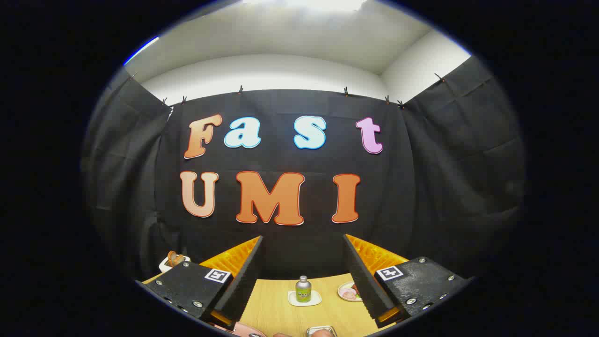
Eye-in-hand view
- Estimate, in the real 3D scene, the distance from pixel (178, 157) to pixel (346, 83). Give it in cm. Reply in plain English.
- 189.1 centimeters or so.
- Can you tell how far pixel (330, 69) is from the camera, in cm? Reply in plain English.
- Estimated at 148.7 centimeters.
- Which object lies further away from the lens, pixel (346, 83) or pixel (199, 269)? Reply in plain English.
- It's pixel (346, 83).
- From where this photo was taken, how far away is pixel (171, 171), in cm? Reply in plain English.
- Around 73.3 centimeters.
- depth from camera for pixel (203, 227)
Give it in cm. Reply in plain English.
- Roughly 72.0 centimeters from the viewpoint.
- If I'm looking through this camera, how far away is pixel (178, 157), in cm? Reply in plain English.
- It's about 75.9 centimeters away.
